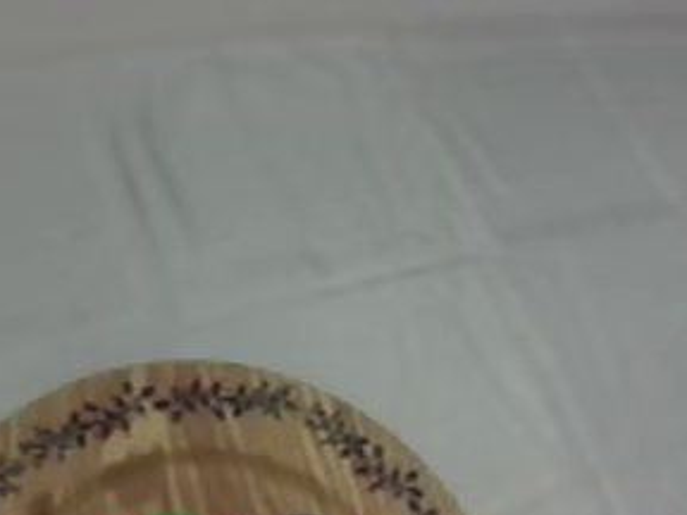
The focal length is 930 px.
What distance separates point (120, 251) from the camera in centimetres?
55.1

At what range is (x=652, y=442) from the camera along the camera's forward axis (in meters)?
0.60

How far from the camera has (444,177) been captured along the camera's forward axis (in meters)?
0.67

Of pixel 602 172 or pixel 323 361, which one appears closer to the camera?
pixel 323 361

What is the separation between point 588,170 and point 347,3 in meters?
0.23

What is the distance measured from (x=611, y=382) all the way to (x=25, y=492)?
0.39 m

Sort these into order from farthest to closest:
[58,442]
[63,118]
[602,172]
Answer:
[602,172] → [63,118] → [58,442]

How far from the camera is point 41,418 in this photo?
1.579ft

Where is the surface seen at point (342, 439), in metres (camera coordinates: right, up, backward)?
(0.000, -0.106, -0.533)

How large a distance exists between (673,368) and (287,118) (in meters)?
0.33

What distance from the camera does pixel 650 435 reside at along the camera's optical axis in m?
0.60

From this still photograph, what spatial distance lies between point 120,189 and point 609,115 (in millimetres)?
425

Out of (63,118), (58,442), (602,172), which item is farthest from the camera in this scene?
(602,172)

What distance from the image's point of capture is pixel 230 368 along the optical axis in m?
0.54

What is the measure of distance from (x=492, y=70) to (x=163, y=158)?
0.30 meters

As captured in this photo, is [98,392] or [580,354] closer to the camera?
[98,392]

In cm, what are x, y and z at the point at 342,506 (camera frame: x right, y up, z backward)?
(0.0, -14.0, -50.6)

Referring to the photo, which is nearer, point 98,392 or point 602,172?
point 98,392

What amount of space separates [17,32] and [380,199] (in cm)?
27.2

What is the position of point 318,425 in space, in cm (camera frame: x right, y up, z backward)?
(-1.4, -9.8, -53.5)

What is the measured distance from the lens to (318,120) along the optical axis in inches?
25.94

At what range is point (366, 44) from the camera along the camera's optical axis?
72.0cm

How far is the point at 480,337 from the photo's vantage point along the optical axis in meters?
0.60
